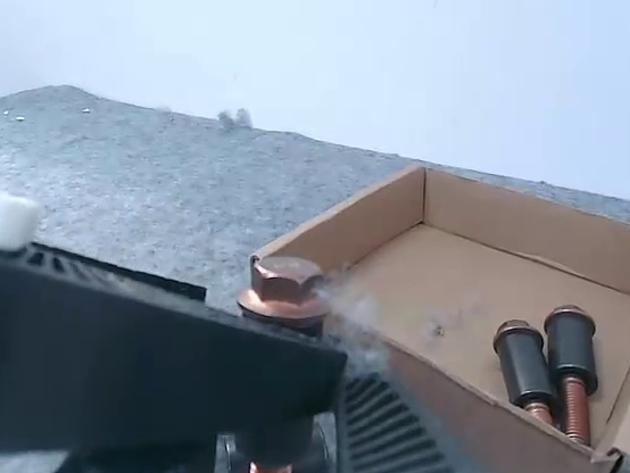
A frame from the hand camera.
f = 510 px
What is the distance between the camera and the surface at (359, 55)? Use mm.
453 mm
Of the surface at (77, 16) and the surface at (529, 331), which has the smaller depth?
the surface at (529, 331)
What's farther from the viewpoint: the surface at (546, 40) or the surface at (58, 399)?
the surface at (546, 40)
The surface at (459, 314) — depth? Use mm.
263 mm
